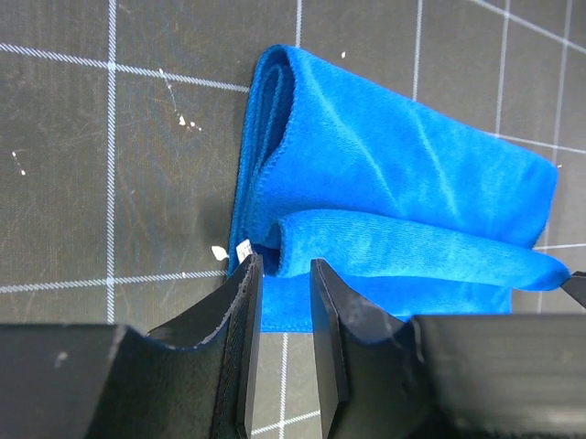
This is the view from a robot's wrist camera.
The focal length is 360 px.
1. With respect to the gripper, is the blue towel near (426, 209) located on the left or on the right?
right
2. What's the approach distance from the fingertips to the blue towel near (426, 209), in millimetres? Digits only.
95
